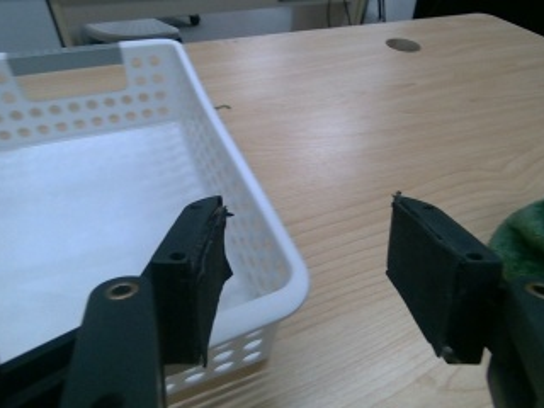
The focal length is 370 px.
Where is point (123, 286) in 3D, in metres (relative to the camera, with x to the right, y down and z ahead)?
(-0.027, 0.015, 0.067)

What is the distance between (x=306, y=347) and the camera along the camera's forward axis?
0.201 metres

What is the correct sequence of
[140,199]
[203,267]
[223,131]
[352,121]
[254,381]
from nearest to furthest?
[203,267] → [254,381] → [223,131] → [140,199] → [352,121]

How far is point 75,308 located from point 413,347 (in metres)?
0.191

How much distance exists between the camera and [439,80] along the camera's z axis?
44.5 centimetres

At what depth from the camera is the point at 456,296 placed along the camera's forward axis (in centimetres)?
7.1

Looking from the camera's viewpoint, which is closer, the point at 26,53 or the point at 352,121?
the point at 26,53

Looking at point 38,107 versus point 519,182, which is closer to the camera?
point 38,107

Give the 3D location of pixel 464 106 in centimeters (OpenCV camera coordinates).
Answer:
(21.1, -10.7, 40.3)

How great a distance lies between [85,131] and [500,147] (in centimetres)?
37.9

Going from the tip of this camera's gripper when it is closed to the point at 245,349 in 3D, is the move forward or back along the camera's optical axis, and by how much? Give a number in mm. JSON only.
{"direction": "forward", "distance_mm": 55}

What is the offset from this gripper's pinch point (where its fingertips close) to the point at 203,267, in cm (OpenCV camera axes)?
(-2.3, 0.6, -3.8)

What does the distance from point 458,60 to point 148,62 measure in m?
0.407

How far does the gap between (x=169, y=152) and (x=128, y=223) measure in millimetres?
83

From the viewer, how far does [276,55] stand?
18.64 inches

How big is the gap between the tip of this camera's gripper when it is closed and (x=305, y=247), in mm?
139

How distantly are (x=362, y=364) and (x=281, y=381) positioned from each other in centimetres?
4.5

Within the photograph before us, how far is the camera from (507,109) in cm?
40.1

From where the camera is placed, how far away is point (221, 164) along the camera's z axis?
21.6 cm

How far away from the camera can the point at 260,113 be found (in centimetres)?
37.0

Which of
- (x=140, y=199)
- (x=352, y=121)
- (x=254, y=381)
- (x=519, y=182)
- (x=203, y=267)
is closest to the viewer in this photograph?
(x=203, y=267)

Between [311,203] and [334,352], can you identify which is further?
[311,203]

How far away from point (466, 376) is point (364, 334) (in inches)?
2.18

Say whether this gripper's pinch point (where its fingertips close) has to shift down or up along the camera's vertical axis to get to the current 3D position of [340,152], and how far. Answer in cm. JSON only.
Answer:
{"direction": "up", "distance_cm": 5.4}

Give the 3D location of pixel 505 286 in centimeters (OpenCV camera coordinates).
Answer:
(4.3, 1.5, 6.8)

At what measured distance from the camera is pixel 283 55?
0.474m

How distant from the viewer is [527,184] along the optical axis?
1.022 feet
